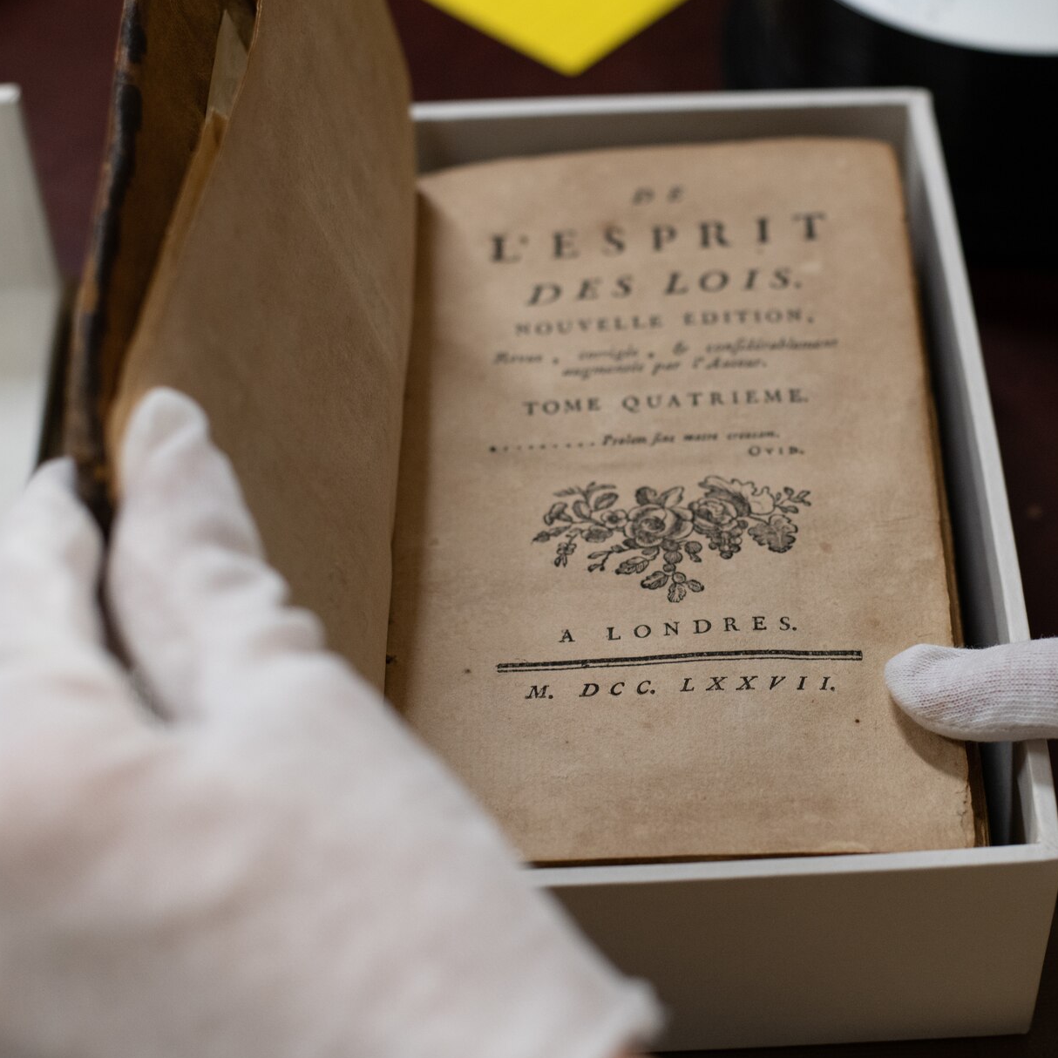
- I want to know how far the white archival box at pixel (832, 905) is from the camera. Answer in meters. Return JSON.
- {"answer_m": 0.388}
